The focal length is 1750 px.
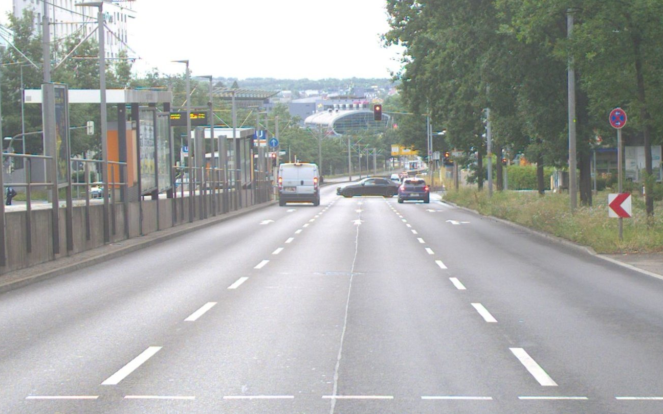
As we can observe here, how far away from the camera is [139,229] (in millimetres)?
40378

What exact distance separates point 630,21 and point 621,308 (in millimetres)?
17260

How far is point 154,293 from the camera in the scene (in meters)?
23.8

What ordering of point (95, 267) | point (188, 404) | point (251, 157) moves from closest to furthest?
point (188, 404), point (95, 267), point (251, 157)

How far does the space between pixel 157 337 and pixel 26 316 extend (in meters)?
2.89

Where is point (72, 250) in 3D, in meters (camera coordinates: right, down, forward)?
(-4.62, 0.78, 31.43)

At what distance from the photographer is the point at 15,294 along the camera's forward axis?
77.1ft

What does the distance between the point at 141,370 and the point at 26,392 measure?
4.92 feet

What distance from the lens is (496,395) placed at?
12765 mm

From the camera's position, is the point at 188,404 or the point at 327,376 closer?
the point at 188,404

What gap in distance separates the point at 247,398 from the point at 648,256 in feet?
75.2

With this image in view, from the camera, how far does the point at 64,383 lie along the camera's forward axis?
13.4m

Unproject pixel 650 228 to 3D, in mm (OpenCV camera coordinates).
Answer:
(6861, 457, 37507)

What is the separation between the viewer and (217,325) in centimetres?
1868

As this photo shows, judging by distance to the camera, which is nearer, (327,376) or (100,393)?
(100,393)

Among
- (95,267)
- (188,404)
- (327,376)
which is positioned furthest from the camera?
(95,267)

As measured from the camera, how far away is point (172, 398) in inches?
493

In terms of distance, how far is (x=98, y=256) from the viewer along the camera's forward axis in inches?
1273

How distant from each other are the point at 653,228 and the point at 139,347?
22987 mm

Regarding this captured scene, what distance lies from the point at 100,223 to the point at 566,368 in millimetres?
21300

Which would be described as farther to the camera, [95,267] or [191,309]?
[95,267]

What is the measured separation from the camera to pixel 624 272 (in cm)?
2935

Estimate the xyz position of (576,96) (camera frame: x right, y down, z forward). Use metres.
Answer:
(6.91, -3.10, 49.25)
